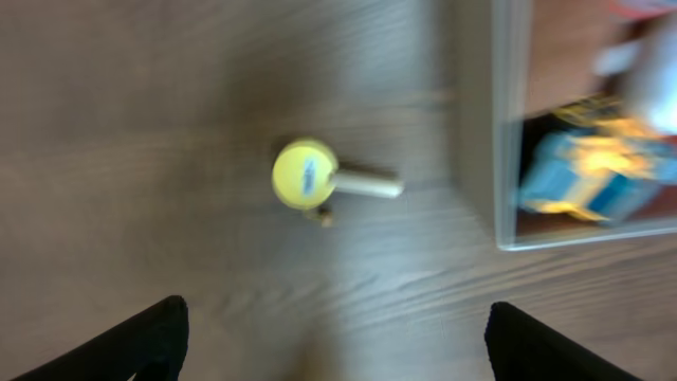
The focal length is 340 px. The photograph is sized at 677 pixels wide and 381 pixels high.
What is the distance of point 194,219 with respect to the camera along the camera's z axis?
0.973 feet

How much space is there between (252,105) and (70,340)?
12.41 inches

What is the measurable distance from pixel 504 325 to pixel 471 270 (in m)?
0.252

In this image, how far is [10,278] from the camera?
0.318 metres

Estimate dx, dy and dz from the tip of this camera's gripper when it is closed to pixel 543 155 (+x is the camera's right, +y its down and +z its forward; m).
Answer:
(0.120, -0.055, 0.105)

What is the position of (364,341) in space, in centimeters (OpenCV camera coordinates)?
(2.4, 15.4, 35.3)

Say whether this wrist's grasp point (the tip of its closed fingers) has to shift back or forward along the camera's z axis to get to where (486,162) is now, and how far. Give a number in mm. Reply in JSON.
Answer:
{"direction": "forward", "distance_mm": 124}

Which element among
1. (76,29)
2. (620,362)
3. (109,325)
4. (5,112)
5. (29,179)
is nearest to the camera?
(76,29)

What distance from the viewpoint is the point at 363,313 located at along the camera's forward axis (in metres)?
0.339

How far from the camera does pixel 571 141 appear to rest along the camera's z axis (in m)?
0.189

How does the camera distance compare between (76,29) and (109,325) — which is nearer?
(76,29)

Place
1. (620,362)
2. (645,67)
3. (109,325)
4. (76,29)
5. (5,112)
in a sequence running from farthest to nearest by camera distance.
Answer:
1. (620,362)
2. (109,325)
3. (5,112)
4. (76,29)
5. (645,67)

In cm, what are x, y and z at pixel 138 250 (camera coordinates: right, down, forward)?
(-18.3, 5.3, 30.8)

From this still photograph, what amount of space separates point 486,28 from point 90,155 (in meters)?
0.316

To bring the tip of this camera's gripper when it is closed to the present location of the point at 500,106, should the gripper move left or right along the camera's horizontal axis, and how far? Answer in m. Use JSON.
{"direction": "right", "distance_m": 0.088}

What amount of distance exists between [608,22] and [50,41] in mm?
345

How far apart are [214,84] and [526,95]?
20.8 cm

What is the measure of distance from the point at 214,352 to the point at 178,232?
0.145 metres

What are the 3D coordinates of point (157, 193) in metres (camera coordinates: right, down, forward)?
(-0.154, 0.001, 0.287)

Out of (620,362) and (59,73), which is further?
(620,362)

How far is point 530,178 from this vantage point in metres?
0.209

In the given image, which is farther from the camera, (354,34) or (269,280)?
(269,280)

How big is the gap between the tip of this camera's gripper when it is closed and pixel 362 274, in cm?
23.1

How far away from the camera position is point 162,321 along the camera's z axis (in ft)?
0.265

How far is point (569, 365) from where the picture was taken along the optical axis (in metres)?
0.063

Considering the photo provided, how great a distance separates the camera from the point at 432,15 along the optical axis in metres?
0.238

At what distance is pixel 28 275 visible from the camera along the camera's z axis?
0.317m
